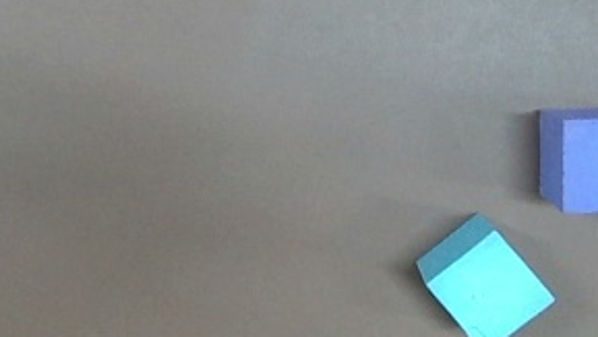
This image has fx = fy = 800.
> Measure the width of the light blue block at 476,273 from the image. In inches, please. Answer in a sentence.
Measured across, the light blue block at 476,273 comes to 3.0 in.
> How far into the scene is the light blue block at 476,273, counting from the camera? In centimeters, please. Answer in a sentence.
Seen from the camera, the light blue block at 476,273 lies at a depth of 52.1 cm.
